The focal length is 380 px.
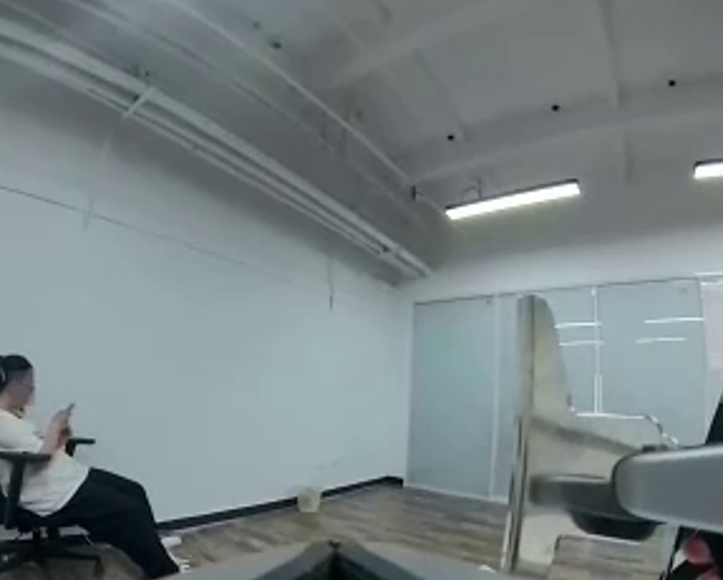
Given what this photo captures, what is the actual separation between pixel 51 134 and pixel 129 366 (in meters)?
1.552

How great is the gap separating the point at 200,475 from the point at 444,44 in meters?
3.757

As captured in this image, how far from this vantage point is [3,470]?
3.719 ft

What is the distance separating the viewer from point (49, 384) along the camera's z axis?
1696 millimetres

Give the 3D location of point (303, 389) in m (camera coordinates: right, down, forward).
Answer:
(-0.534, 0.911, 3.382)

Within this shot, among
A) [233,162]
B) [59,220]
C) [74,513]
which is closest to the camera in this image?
[74,513]

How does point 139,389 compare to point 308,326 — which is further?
point 308,326

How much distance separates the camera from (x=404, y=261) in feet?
14.313

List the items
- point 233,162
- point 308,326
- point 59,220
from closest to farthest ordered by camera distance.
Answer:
1. point 59,220
2. point 233,162
3. point 308,326

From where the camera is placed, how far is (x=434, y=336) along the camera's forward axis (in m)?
4.611

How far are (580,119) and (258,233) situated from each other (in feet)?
9.980

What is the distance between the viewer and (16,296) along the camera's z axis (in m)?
1.634

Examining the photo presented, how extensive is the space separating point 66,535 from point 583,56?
4.945 metres

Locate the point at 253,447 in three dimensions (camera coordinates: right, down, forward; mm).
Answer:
(-877, 1260, 2807)

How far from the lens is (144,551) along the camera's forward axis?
1.424 m

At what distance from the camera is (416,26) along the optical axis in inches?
102.07

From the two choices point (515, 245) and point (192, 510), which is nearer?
point (192, 510)

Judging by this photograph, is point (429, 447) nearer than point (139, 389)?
No

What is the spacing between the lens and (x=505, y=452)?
12.262 ft

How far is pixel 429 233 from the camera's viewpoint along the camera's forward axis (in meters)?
5.005

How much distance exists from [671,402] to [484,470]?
2.030 meters

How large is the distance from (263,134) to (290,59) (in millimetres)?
654

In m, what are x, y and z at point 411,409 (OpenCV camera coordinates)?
(0.636, 1.458, 4.503)
